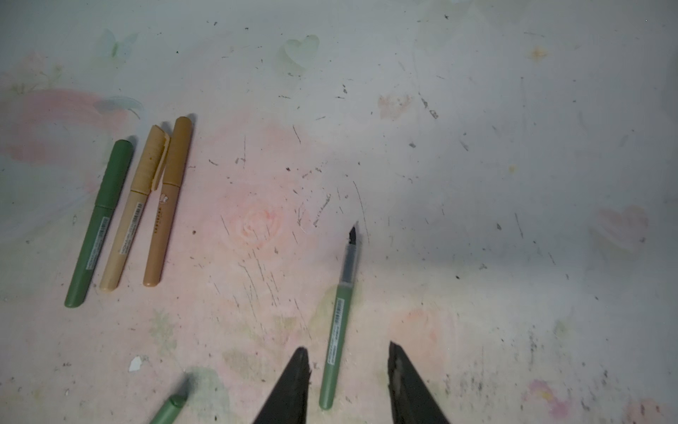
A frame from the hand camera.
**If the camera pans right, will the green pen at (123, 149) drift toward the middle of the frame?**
no

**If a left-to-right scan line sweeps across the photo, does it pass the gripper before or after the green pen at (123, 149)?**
after

